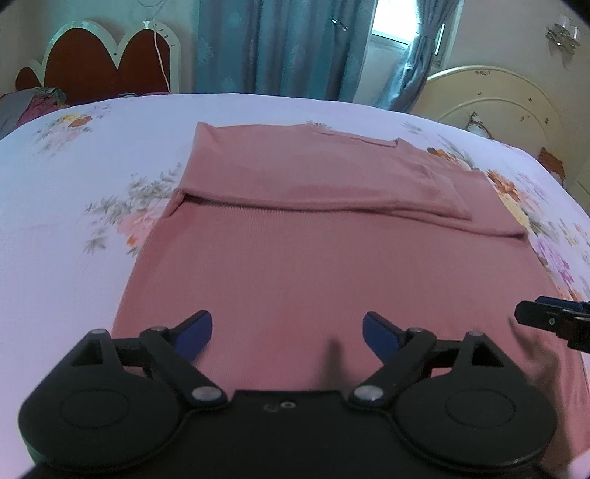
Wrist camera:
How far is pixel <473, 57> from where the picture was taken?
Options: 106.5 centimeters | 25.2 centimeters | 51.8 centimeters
106.5 centimeters
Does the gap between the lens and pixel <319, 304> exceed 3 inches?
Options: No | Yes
Yes
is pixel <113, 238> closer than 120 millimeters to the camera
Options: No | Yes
No
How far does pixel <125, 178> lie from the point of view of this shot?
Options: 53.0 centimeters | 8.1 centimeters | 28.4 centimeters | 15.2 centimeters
28.4 centimeters
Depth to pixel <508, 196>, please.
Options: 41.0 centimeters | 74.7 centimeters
41.0 centimeters
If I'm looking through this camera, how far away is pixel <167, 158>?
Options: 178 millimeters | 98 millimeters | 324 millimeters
324 millimeters
